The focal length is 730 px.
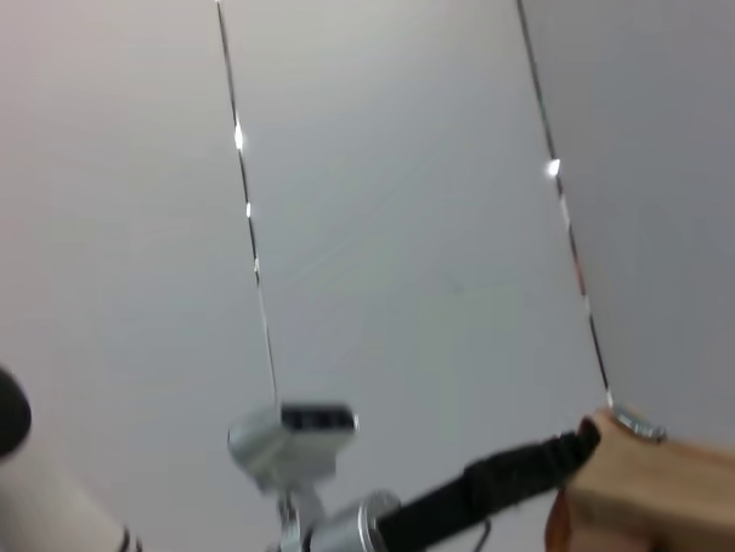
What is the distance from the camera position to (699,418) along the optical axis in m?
0.780

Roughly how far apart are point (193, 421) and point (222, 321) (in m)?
0.119

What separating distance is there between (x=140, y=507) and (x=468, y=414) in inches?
15.49

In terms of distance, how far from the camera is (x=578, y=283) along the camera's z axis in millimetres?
960

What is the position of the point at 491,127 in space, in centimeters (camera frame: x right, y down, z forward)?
(16.5, -19.8, 97.9)

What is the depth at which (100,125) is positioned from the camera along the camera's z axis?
2.916 ft

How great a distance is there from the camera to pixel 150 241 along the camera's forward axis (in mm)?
877

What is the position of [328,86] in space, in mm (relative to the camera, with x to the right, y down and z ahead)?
(-50, -242, 944)

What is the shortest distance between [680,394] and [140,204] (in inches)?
25.67

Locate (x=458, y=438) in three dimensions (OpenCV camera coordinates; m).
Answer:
(0.111, 0.198, 0.896)

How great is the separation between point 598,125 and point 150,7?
56.6 centimetres

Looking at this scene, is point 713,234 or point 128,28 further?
point 128,28

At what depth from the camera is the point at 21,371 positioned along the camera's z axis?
32.41 inches

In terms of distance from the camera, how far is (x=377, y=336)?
35.53 inches

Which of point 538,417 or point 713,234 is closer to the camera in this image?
point 713,234

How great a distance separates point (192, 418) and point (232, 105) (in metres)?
0.386

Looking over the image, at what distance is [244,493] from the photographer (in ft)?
2.760

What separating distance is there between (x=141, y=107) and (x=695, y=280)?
660mm

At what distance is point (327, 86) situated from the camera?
0.943 m

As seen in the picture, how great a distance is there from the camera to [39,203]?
33.98 inches
